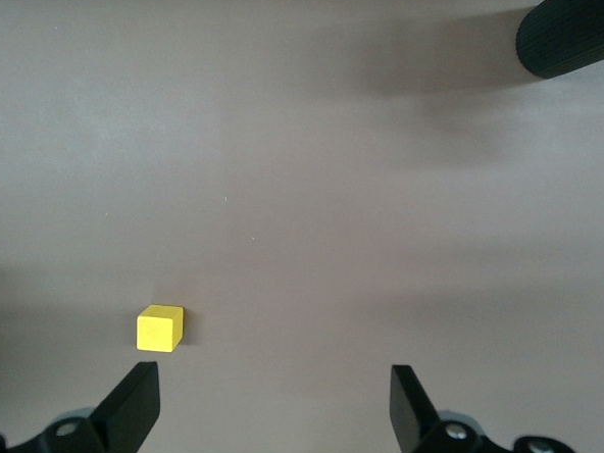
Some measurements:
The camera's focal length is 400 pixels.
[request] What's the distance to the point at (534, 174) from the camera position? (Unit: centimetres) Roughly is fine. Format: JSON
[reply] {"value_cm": 55}
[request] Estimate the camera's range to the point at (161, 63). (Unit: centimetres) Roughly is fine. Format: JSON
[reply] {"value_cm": 53}
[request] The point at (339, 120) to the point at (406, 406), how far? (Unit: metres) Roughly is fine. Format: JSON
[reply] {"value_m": 0.47}
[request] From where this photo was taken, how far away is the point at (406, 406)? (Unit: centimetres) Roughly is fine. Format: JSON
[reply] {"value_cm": 12}
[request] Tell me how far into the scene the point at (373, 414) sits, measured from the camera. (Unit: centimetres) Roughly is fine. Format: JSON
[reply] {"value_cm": 60}
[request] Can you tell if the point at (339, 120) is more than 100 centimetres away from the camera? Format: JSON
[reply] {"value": false}
